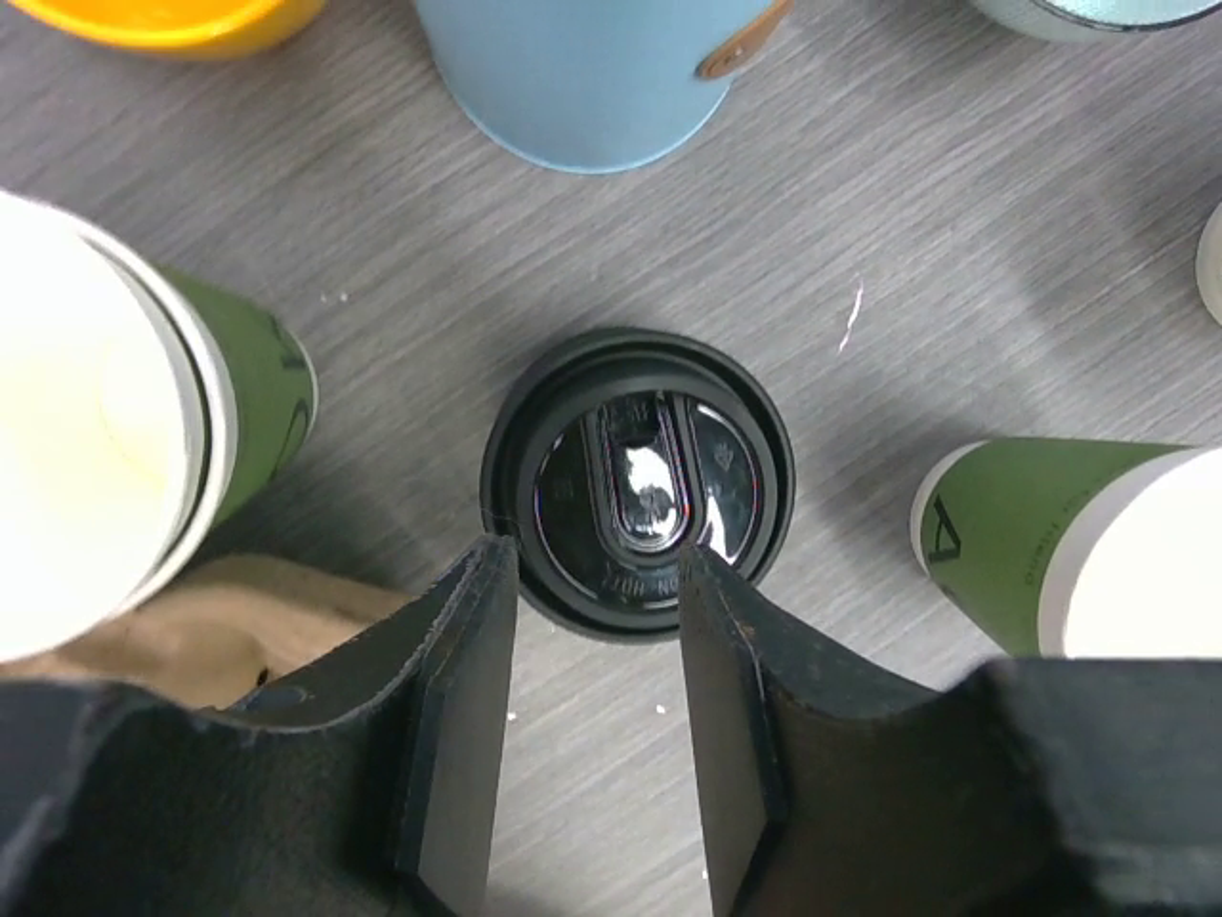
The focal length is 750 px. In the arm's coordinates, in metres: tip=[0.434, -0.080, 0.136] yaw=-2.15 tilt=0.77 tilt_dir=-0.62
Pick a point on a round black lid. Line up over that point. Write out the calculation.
Round black lid: pixel (638, 447)
Where the gripper would land: (589, 512)
Error right in the picture ≈ 0.013 m
Error up in the picture ≈ 0.017 m
Picture right, in the arm's axes = (cos(yaw), sin(yaw)) = (cos(-2.15), sin(-2.15)) = (-0.547, -0.837)
Picture up, in the arm's axes = (-sin(yaw), cos(yaw)) = (0.837, -0.547)
Move = error right · picture right + error up · picture up = 0.013 · (-0.547, -0.837) + 0.017 · (0.837, -0.547) = (0.007, -0.020) m
Target = tip + move = (0.434, -0.080) + (0.007, -0.020) = (0.441, -0.100) m
Distance to move = √(0.007² + (-0.020)²) = 0.021 m
Lined up to begin with (within 0.02 m)? 0.021 ≥ 0.02, so no
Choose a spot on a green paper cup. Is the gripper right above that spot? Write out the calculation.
Green paper cup: pixel (1075, 545)
Where the gripper would land: (589, 512)
Error right in the picture ≈ 0.113 m
Error up in the picture ≈ -0.003 m
Picture right, in the arm's axes = (cos(yaw), sin(yaw)) = (cos(-2.15), sin(-2.15)) = (-0.547, -0.837)
Picture up, in the arm's axes = (-sin(yaw), cos(yaw)) = (0.837, -0.547)
Move = error right · picture right + error up · picture up = 0.113 · (-0.547, -0.837) + (-0.003) · (0.837, -0.547) = (-0.064, -0.093) m
Target = tip + move = (0.434, -0.080) + (-0.064, -0.093) = (0.370, -0.173) m
Distance to move = √((-0.064)² + (-0.093)²) = 0.113 m
Lined up (within 0.02 m)? 0.113 ≥ 0.02, so no
